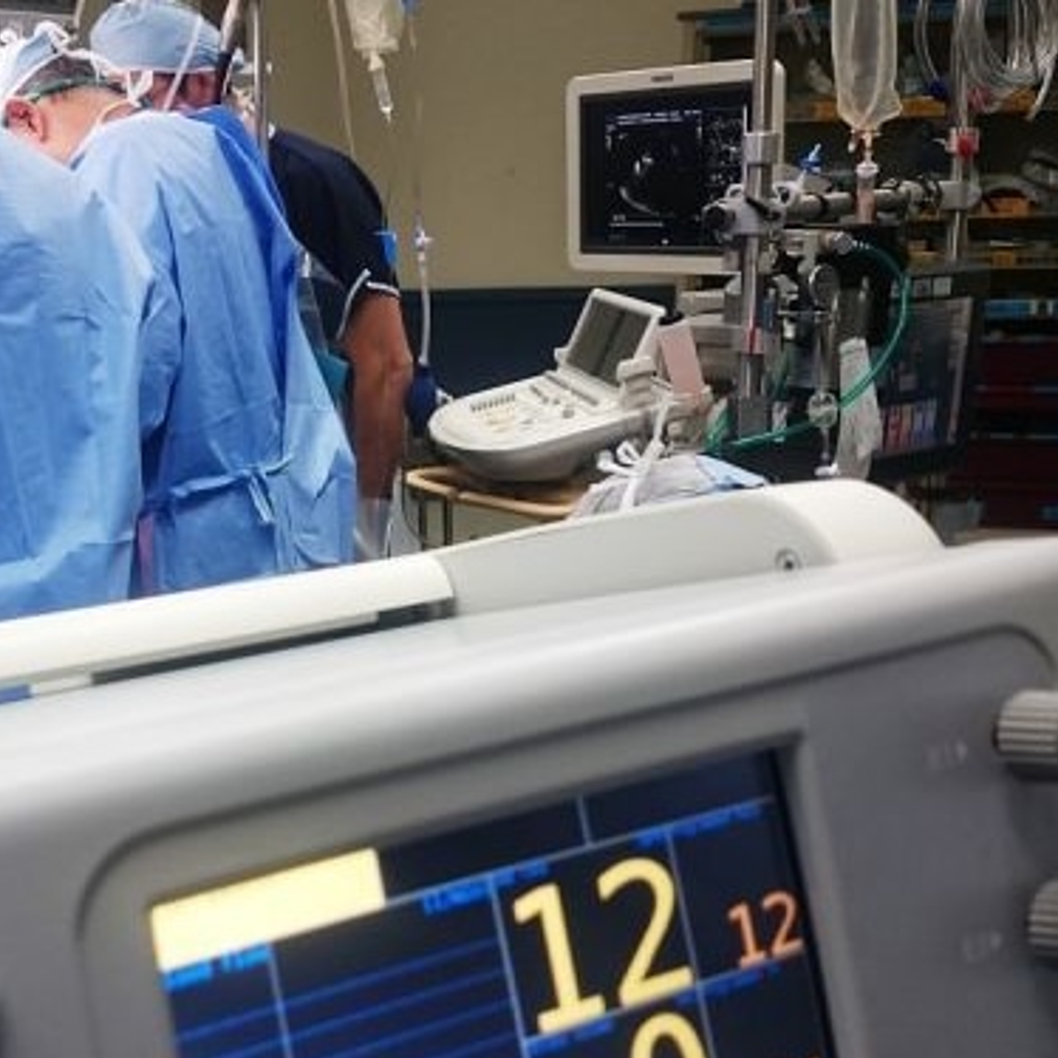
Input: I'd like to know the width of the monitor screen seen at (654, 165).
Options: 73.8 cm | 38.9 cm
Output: 38.9 cm
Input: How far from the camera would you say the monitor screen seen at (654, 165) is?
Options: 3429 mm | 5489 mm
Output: 3429 mm
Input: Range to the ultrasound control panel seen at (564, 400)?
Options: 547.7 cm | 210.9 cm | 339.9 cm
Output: 339.9 cm
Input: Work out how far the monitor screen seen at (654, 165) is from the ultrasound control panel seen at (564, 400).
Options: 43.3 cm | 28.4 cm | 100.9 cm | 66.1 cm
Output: 43.3 cm
